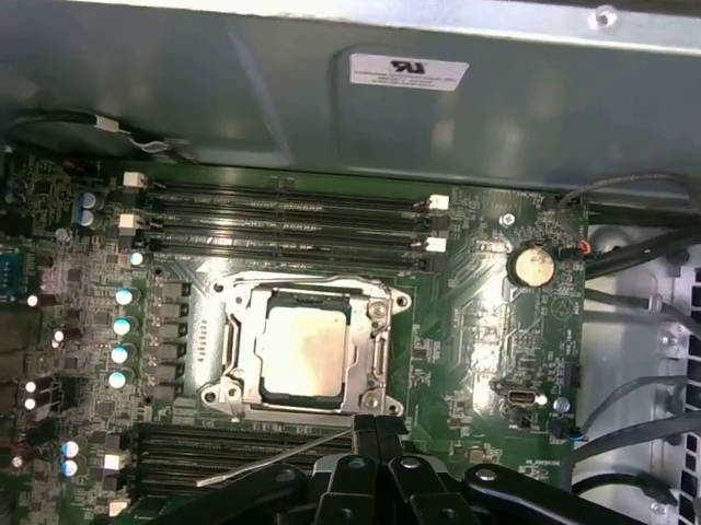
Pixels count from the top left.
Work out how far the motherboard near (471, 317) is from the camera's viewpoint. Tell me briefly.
22.8 cm, roughly.
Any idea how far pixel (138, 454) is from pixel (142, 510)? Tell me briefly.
Roughly 2.6 cm.
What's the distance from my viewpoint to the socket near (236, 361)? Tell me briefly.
Looks like 22.0 cm.
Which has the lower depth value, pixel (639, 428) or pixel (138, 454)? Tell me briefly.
The closer one is pixel (639, 428).
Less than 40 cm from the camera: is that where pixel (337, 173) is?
Yes
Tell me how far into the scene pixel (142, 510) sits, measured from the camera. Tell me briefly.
It's 20.7 cm away.
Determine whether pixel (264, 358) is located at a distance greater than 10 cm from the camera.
Yes
